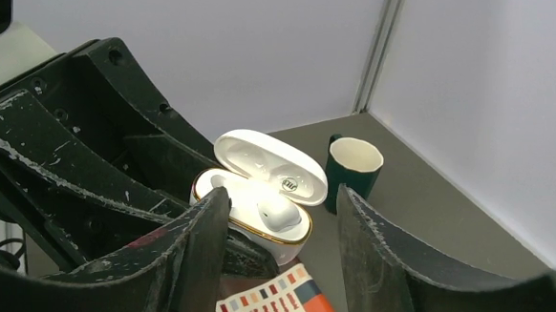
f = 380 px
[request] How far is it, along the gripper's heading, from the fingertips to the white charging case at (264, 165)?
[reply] Along the tool axis, the white charging case at (264, 165) sits beyond the tool tip by 0.019 metres.
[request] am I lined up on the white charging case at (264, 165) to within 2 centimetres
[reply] Yes
